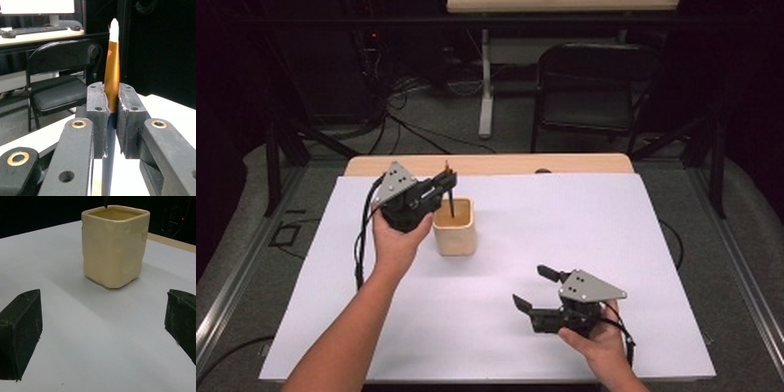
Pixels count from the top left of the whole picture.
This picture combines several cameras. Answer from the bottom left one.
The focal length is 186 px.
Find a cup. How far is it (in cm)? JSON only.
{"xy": [115, 245], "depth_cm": 24.7}
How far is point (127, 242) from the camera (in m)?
0.25
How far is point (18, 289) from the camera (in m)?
0.31
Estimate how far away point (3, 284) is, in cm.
31.6
